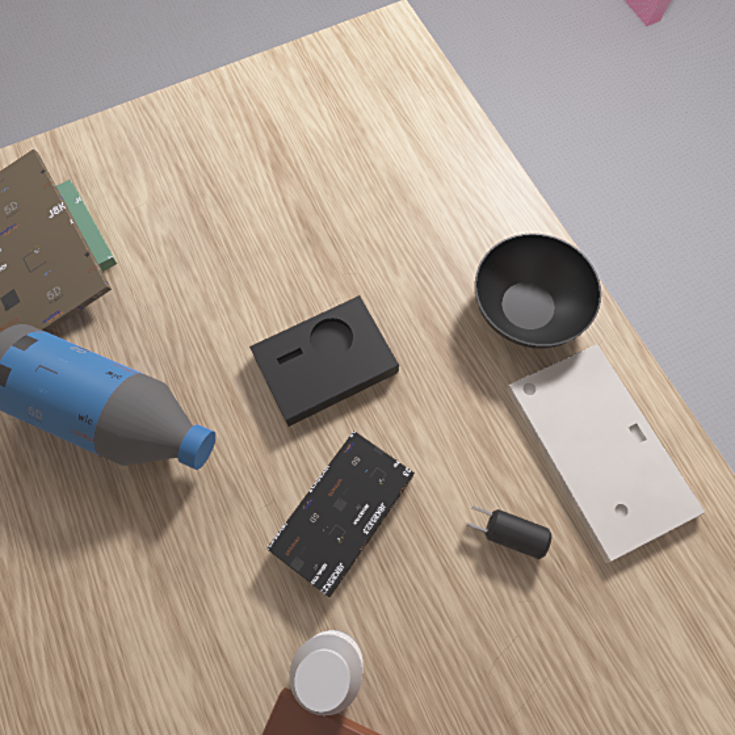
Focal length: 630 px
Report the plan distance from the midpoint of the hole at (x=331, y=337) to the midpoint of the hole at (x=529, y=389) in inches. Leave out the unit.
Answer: 6.3
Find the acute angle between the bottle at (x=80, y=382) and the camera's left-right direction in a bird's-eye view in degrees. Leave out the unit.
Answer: 23
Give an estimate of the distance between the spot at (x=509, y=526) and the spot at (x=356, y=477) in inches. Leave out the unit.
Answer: 4.5
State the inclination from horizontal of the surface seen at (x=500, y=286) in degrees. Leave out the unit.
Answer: 32
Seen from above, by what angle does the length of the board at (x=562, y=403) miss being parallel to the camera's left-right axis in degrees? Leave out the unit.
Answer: 65
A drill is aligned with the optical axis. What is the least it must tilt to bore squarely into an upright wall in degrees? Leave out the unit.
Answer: 70
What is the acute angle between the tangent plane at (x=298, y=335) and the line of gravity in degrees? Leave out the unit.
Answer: 90
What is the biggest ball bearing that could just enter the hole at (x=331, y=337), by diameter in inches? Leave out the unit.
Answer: 1.3
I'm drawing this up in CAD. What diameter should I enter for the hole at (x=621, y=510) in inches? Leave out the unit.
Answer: 0.4
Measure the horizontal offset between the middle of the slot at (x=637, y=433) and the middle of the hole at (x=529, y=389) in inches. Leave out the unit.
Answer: 3.4
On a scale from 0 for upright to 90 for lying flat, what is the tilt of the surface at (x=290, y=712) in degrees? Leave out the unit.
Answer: 90
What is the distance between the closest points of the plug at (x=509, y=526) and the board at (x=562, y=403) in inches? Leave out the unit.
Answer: 1.1
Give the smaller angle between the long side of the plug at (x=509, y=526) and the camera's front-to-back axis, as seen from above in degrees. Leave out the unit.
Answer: 68
